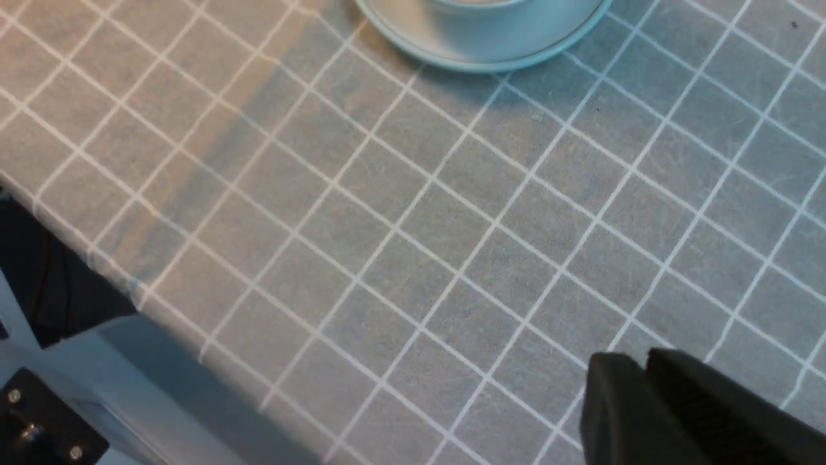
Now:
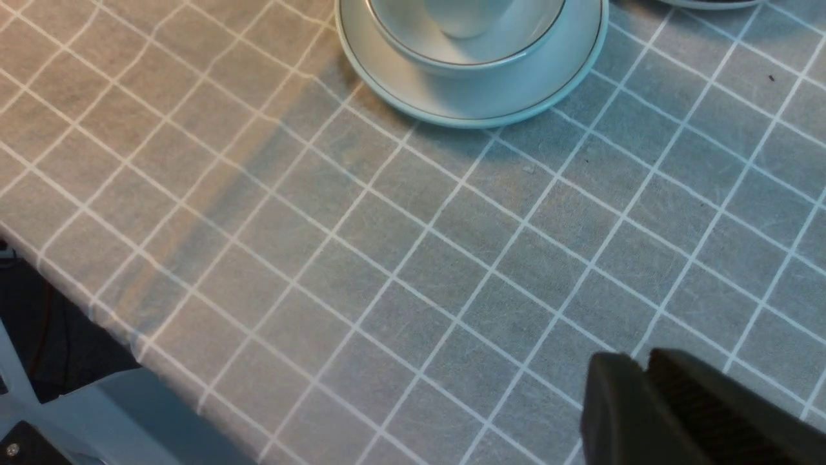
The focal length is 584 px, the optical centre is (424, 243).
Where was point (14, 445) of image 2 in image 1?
[15, 392]
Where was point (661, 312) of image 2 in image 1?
[665, 269]
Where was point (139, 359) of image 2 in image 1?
[139, 308]
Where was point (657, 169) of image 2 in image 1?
[669, 120]
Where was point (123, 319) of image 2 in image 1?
[122, 267]
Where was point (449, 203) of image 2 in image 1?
[454, 152]
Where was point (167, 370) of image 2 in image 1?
[169, 318]
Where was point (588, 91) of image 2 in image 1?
[602, 35]
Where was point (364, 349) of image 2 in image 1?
[366, 301]
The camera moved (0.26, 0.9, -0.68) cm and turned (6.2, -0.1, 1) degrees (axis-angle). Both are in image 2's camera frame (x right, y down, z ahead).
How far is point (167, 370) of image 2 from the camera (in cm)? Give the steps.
Same point in image 1: (169, 318)
Lens distortion: small
Without the rotation = (169, 318) rotated by (-6.2, 0.1, -1) degrees = (167, 388)
Parallax in y = 388 - 370 = 18 px
Pixels from centre = 388 - 243 = 145 px
Depth = (focal length * move down - pixels from centre * move ahead) / parallax = (584 * 0.9 - 145 * (-0.68)) / 18 = (525.6 - (-98.6)) / 18 = 624.2 / 18 = 34.7 cm
